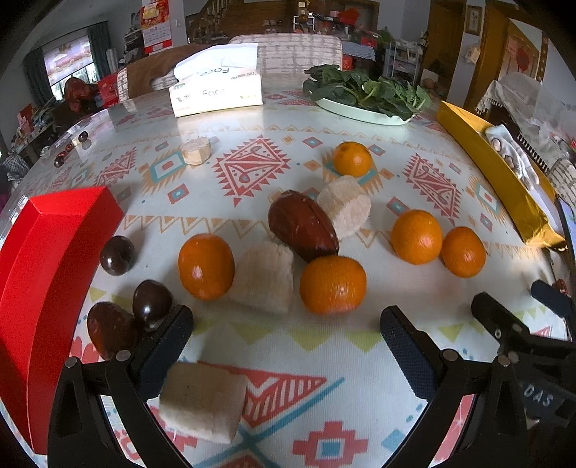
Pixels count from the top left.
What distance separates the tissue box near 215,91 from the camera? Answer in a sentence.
The z-distance from the camera to the tissue box near 215,91 is 24.3 cm.

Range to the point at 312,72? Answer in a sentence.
Relative to the camera, the point at 312,72 sits at a depth of 29.2 cm.

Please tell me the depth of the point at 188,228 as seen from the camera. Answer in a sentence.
The point at 188,228 has a depth from the camera of 14.5 cm.

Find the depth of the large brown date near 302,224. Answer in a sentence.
The image puts the large brown date near 302,224 at a depth of 11.3 cm.

